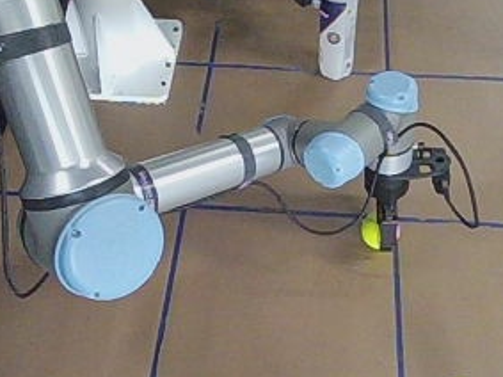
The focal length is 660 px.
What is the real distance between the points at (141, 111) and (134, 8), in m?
0.208
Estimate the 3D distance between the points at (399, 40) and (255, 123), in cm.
43.5
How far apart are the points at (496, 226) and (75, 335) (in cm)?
78.3
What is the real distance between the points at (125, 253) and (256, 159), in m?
0.333
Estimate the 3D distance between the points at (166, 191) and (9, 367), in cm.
43.7
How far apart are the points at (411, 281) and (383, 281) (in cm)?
5.1
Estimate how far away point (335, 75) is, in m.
1.439
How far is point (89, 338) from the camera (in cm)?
109.6
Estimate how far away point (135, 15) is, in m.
1.360
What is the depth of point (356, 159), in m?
0.908
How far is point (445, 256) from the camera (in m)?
1.191
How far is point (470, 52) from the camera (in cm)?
151.4
